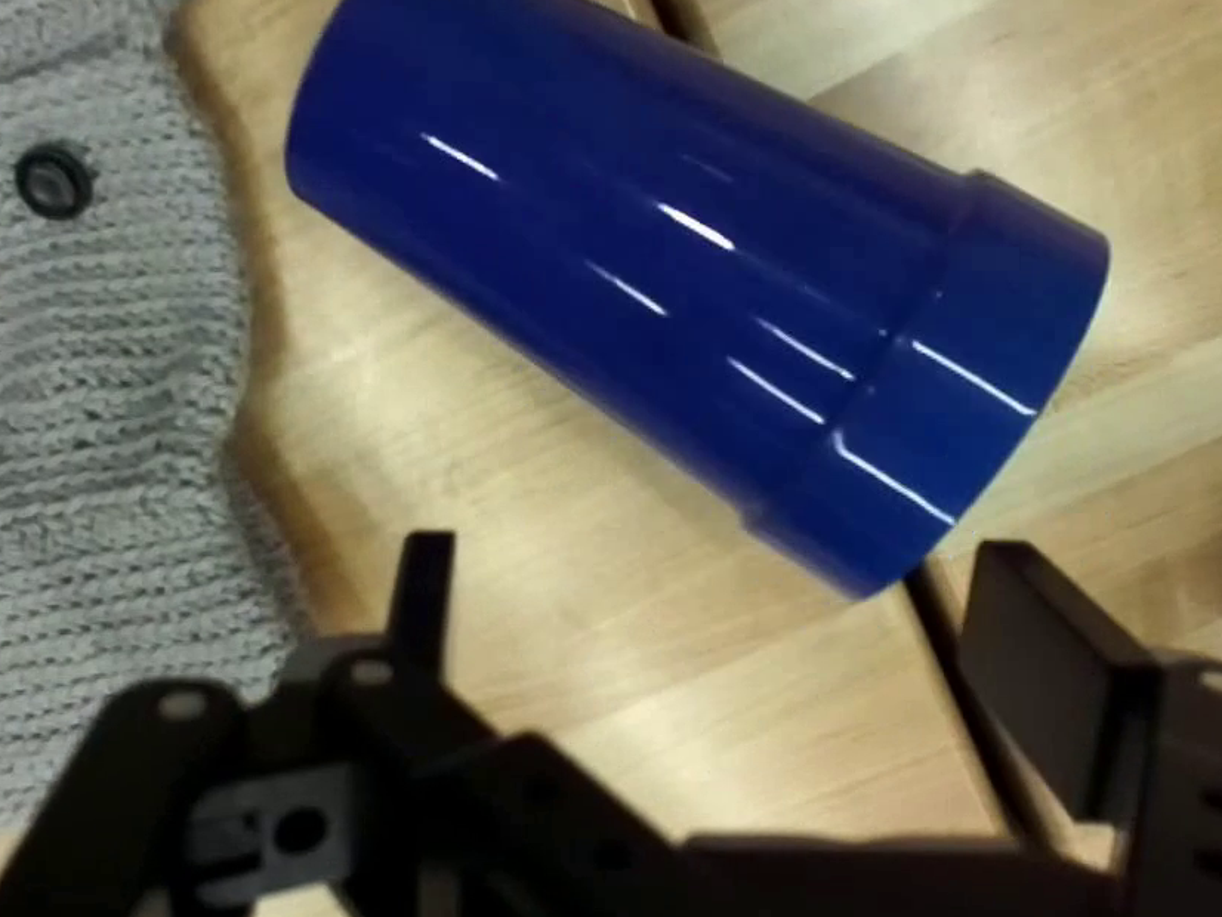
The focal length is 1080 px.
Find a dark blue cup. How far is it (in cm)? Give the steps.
Pixel: (670, 235)
Edges: (323, 35), (1022, 442)
Apparent span = √((1022 - 323)² + (442 - 35)²) = 809 px
True span ≈ 14.6 cm
Depth = focal length · true span / apparent span = 1080 · 14.6 / 809 = 19.5 cm
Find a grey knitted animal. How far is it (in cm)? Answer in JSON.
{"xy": [6, 429], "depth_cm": 27.7}
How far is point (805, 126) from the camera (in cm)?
19.5
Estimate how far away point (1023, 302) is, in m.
0.179
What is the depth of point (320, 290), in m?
0.289
